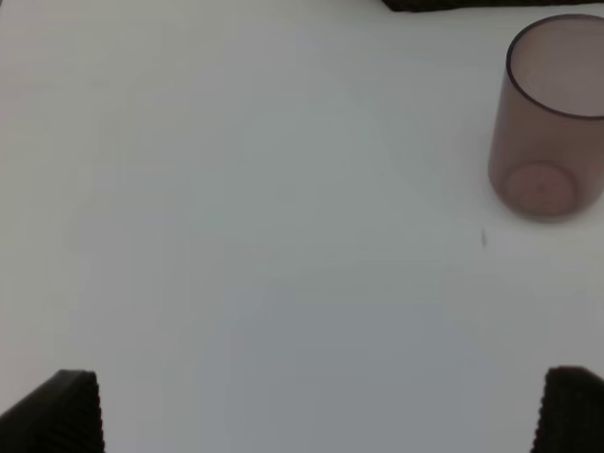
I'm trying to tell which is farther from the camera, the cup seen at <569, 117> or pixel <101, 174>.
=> pixel <101, 174>
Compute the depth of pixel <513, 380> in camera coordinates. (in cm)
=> 34.7 centimeters
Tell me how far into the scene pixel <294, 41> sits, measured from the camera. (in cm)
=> 48.2 centimeters
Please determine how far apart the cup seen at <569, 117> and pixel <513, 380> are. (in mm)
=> 131 millimeters
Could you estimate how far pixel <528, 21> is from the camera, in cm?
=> 48.0 centimeters
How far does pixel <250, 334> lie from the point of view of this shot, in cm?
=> 37.0 centimeters
